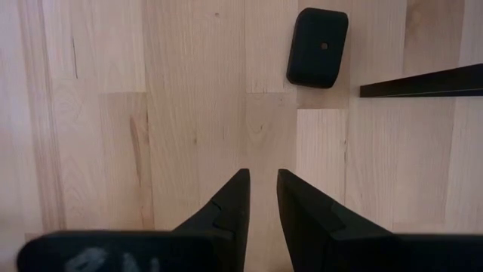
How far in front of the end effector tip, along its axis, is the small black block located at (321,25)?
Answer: 120 mm ahead.
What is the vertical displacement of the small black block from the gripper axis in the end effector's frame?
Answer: I'd say 71 mm up.
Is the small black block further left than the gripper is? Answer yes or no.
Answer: No
